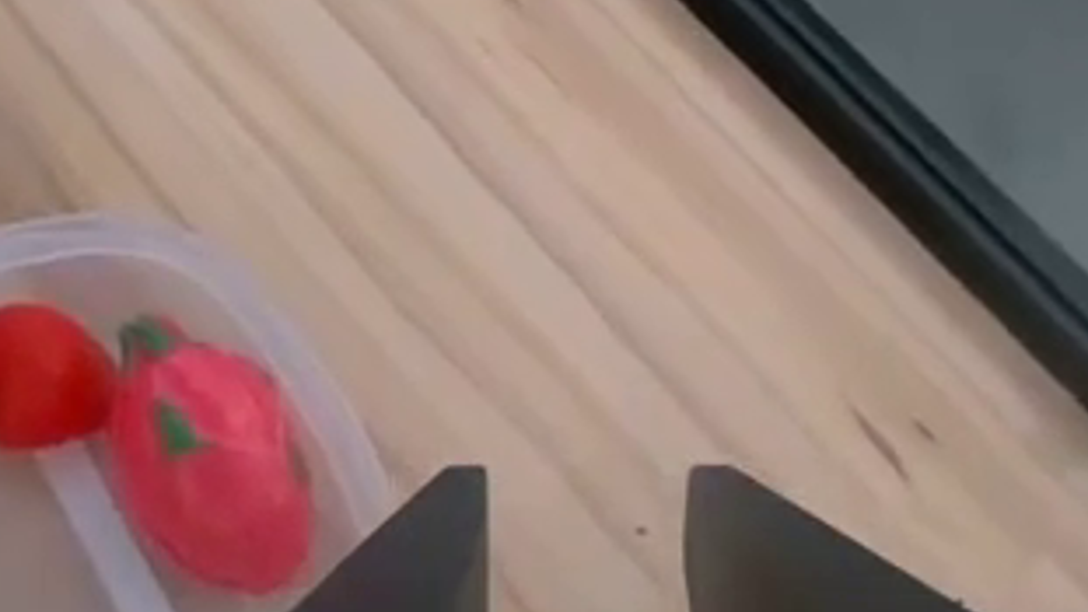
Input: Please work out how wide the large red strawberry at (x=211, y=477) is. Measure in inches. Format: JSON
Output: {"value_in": 1.8}
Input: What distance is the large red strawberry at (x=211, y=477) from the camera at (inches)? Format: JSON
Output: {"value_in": 10.9}
